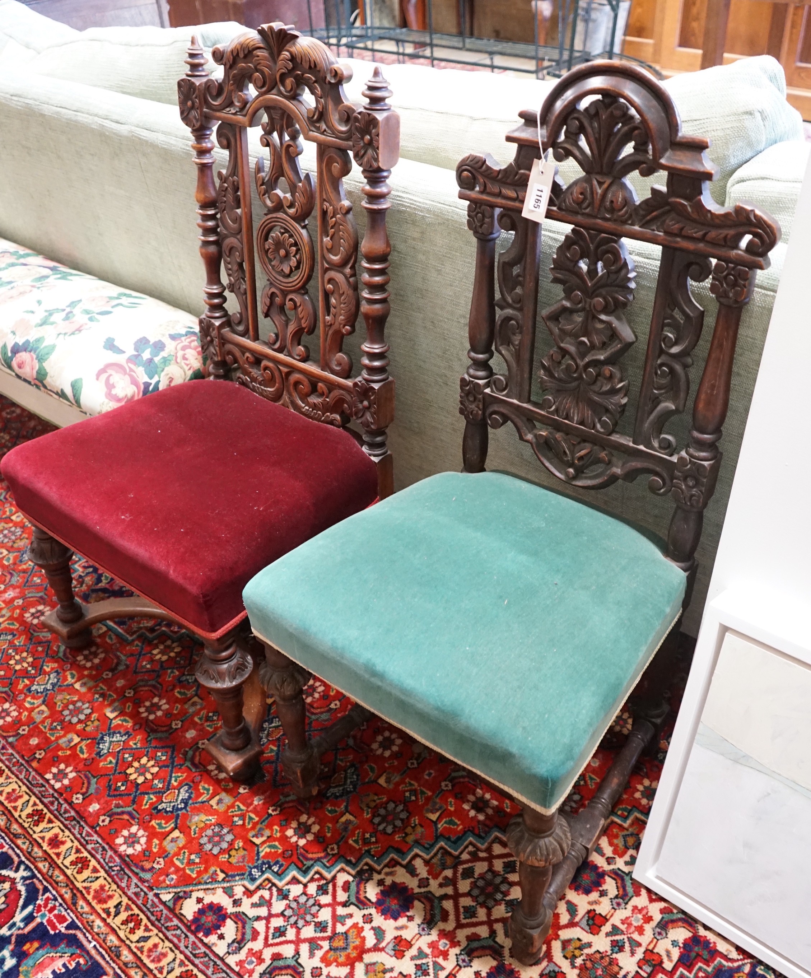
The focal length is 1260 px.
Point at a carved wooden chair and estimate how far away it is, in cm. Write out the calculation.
Pixel: (504, 548)
Endpoints: (517, 958), (661, 89)
Span in the image = sqrt((661 - 517)**2 + (958 - 89)**2) = 881 px
True span ~ 111.1 cm
Distance = focal length * true span / span in the image = 1260 * 111.1 / 881 = 158.9 cm
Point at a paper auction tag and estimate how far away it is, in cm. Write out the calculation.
Pixel: (538, 190)
Endpoints: (532, 220), (545, 159)
Span in the image = sqrt((545 - 532)**2 + (220 - 159)**2) = 62 px
True span ~ 7.9 cm
Distance = focal length * true span / span in the image = 1260 * 7.9 / 62 = 160.5 cm
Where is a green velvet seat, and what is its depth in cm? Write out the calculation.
Pixel: (478, 621)
Endpoints: (247, 586), (655, 648)
Span in the image = sqrt((655 - 247)**2 + (648 - 586)**2) = 413 px
True span ~ 50.9 cm
Distance = focal length * true span / span in the image = 1260 * 50.9 / 413 = 155.3 cm
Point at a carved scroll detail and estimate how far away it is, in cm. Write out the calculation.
Pixel: (285, 237)
Endpoints: (277, 111), (290, 356)
Span in the image = sqrt((290 - 277)**2 + (356 - 111)**2) = 245 px
True span ~ 37.2 cm
Distance = focal length * true span / span in the image = 1260 * 37.2 / 245 = 191.3 cm
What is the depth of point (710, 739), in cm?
155.6
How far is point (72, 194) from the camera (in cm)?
252.0
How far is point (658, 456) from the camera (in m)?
1.650
